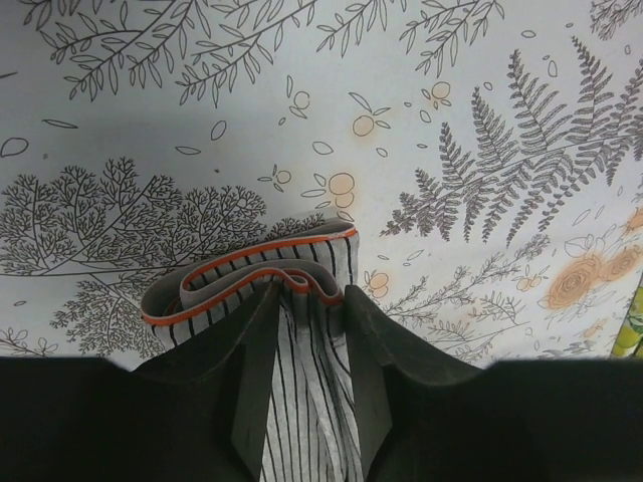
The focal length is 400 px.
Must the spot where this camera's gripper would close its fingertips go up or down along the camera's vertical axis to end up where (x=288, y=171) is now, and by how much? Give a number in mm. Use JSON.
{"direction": "up", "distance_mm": 45}

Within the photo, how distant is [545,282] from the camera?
24.7 centimetres

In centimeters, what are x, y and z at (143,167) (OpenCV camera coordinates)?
(-5.6, -2.6, 13.0)

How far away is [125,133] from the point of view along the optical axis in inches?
4.82

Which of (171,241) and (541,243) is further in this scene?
(541,243)

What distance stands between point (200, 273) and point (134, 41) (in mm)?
81

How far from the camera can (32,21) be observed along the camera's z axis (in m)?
0.10

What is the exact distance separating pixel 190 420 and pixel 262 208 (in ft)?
0.35

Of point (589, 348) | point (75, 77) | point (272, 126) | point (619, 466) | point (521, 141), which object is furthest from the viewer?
point (589, 348)

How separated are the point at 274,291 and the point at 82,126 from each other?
0.261 feet

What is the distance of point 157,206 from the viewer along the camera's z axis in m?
0.14

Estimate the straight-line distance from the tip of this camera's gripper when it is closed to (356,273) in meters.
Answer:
0.04

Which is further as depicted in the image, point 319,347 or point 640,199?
point 640,199

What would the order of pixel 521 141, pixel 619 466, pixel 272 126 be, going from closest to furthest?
pixel 619 466, pixel 272 126, pixel 521 141

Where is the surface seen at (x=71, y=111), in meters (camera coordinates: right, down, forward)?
(-0.071, -0.039, 0.115)

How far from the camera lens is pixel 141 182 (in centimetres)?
13.2

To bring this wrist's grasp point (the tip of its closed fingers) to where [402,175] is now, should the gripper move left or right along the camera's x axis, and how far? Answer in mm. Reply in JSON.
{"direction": "right", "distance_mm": 39}

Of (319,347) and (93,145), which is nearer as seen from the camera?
(93,145)

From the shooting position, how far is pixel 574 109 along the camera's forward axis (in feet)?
0.58

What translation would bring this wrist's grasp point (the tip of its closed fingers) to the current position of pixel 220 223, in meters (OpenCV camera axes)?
(-0.034, -0.026, 0.001)

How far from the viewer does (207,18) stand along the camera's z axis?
11.4 centimetres

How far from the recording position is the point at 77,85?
112mm

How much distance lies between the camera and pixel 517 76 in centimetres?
15.9

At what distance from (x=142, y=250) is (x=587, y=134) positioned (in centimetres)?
20.9

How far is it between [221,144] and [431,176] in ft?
0.30

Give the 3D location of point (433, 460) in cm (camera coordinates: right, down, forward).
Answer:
(1.5, 2.7, 5.0)

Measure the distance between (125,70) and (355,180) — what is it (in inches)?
3.49
